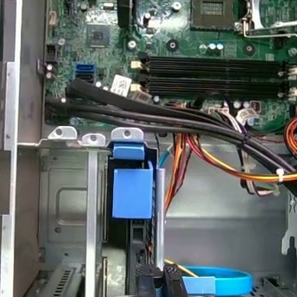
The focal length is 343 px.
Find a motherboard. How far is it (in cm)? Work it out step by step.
Position in the image: (208, 27)
Endpoints: (47, 23), (287, 31)
Apparent size = √((287 - 47)² + (31 - 23)²) = 240 px
True size ≈ 22.8 cm
Distance = focal length × true size / apparent size = 343 × 22.8 / 240 = 32.6 cm
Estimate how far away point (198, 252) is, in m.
0.338
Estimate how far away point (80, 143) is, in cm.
18.4
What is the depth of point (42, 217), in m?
0.329
